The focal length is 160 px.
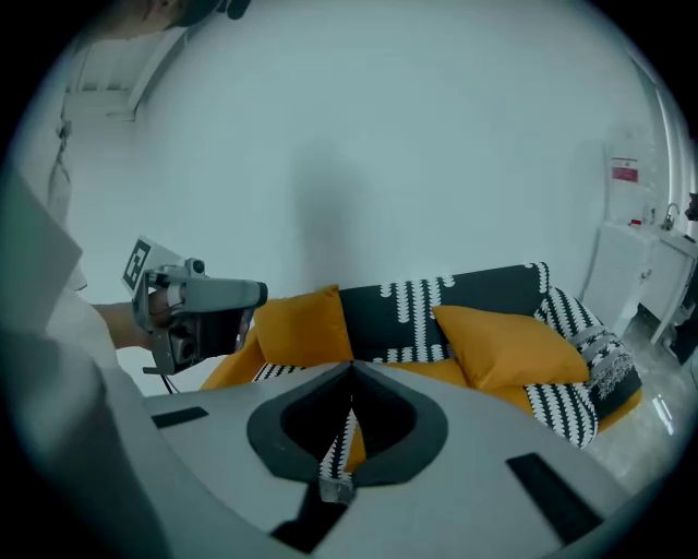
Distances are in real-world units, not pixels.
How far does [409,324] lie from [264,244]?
0.800 meters

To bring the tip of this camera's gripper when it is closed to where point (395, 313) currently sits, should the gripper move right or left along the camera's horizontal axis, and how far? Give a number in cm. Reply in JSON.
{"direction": "right", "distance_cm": 19.9}

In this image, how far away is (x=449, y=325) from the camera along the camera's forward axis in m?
0.503

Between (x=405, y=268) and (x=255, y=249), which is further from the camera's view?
(x=255, y=249)

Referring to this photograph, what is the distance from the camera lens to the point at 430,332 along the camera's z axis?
671 millimetres

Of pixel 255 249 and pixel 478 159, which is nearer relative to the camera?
pixel 478 159

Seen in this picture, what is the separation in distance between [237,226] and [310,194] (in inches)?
18.51

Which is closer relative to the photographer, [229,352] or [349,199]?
[229,352]

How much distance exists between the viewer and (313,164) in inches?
22.42

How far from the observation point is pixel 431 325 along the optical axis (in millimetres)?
660

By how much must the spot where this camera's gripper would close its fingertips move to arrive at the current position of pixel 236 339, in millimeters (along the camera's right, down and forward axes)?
(-123, 13, 53)

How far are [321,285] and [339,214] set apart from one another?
0.354m

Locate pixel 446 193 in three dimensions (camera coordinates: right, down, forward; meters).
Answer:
(0.354, -0.320, 0.519)

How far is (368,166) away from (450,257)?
48.4cm

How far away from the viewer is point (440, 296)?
0.625 m

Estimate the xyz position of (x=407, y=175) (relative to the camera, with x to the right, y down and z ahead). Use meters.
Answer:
(0.205, -0.382, 0.524)

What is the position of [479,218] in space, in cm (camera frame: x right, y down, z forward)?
(49.8, -23.9, 52.4)

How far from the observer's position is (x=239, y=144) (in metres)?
0.562

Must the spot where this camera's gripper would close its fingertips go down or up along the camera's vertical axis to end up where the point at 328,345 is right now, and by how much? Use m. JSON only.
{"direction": "down", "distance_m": 0.217}

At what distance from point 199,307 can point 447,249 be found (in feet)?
2.414

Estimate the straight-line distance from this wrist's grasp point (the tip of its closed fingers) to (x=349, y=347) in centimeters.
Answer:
61.1

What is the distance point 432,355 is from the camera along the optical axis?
2.154 ft

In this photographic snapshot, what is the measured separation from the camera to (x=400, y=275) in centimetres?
70.0

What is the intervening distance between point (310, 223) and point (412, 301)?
551mm

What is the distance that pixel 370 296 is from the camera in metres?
0.721

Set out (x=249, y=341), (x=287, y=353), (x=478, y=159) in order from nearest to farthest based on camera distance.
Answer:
(x=478, y=159), (x=287, y=353), (x=249, y=341)

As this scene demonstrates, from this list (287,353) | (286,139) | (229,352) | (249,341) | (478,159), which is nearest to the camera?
(229,352)
